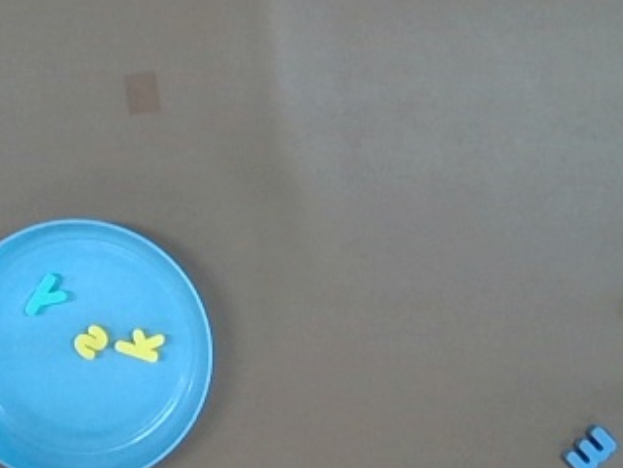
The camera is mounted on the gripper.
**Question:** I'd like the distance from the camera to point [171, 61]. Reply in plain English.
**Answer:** In camera coordinates, point [171, 61] has a depth of 56.0 centimetres.

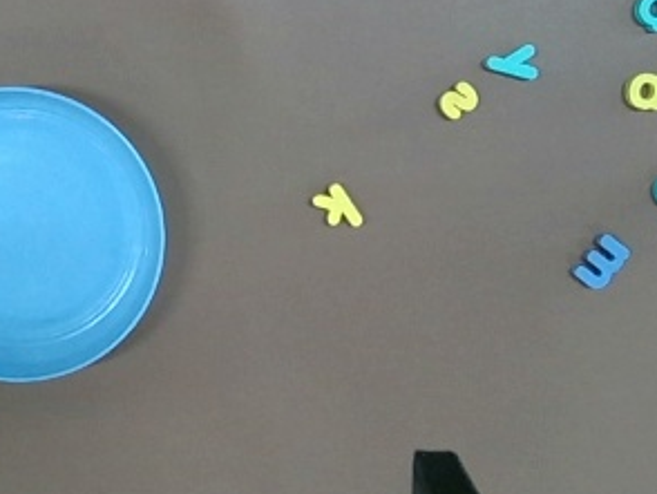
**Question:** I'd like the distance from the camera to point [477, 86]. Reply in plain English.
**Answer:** In camera coordinates, point [477, 86] has a depth of 59.7 centimetres.

